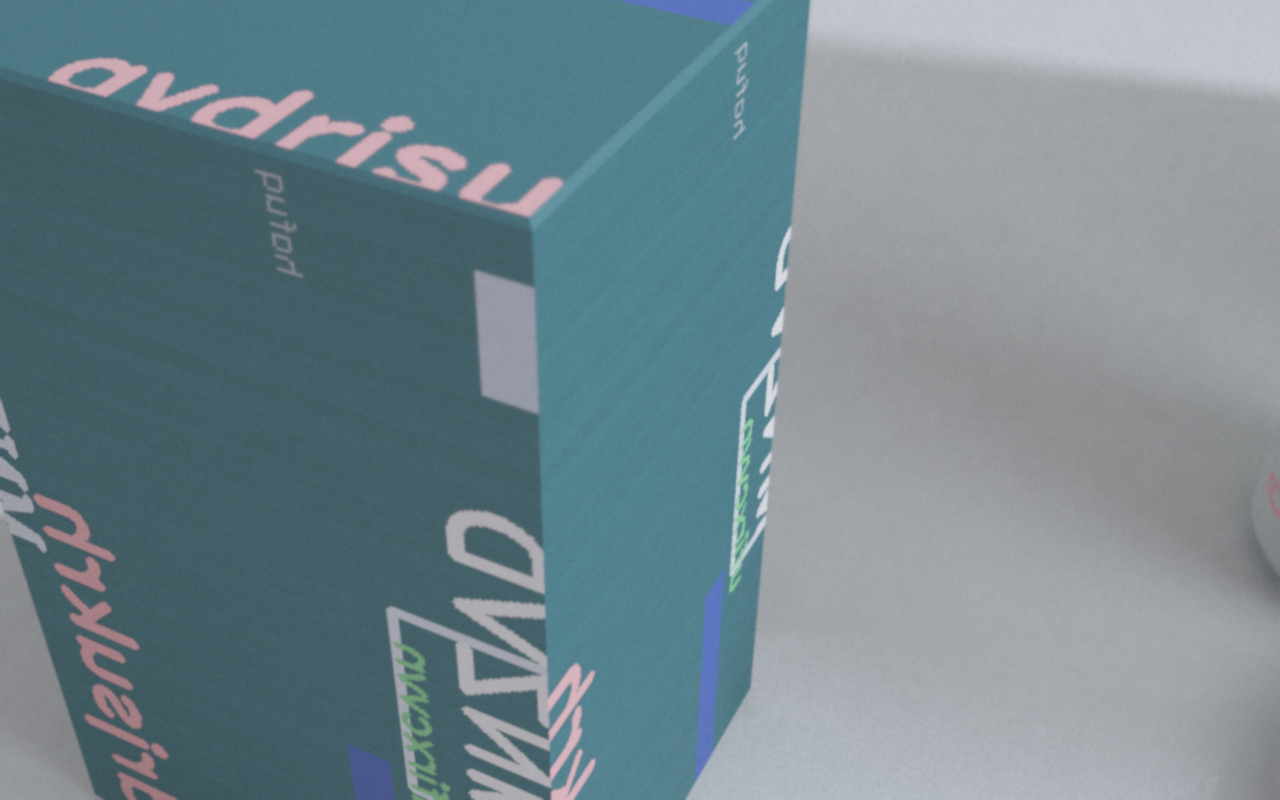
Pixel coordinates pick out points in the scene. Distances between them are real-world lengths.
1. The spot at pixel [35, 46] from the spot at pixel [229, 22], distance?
1.9cm.
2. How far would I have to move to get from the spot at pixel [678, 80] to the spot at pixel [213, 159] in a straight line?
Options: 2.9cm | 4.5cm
4.5cm
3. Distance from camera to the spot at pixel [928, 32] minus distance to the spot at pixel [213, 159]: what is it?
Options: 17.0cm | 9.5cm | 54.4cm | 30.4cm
30.4cm
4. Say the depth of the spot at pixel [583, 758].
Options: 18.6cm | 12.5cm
18.6cm
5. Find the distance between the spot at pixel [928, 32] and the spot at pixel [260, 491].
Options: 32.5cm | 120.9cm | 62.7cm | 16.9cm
32.5cm
